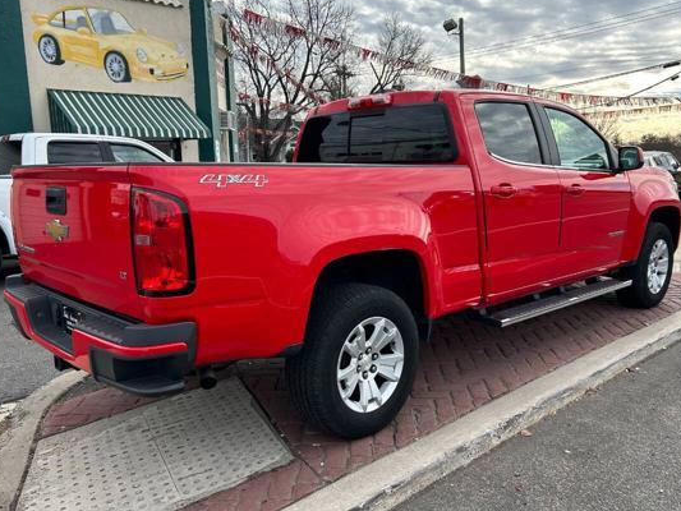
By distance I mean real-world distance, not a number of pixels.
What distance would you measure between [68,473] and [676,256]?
340 inches

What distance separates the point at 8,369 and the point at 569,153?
468cm

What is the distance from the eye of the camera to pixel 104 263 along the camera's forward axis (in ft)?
8.84

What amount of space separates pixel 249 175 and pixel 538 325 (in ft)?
11.7

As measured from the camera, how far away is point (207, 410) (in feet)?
12.2

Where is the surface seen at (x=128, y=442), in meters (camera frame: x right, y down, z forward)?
(-1.18, 1.04, 3.35)

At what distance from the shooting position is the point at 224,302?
8.64 feet

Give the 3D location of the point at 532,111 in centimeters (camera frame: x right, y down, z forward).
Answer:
(140, -105, 451)

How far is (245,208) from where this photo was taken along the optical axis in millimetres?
2637

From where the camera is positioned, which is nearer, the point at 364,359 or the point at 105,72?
the point at 364,359

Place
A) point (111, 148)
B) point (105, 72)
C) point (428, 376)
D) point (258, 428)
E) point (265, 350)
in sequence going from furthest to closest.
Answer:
1. point (105, 72)
2. point (111, 148)
3. point (428, 376)
4. point (258, 428)
5. point (265, 350)

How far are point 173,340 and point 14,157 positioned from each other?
6.38 meters

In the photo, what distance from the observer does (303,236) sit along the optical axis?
111 inches

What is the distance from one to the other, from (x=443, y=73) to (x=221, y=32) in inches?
311

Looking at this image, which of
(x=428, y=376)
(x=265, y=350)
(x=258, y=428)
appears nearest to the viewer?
(x=265, y=350)

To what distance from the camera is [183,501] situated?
9.08 ft

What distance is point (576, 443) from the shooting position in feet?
11.0

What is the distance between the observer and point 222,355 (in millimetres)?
2712

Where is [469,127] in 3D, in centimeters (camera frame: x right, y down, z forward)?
(81, -81, 386)

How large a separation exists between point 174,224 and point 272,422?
157cm

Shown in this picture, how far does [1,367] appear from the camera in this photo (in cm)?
476

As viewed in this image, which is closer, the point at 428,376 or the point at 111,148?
the point at 428,376

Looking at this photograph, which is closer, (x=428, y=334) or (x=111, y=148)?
(x=428, y=334)
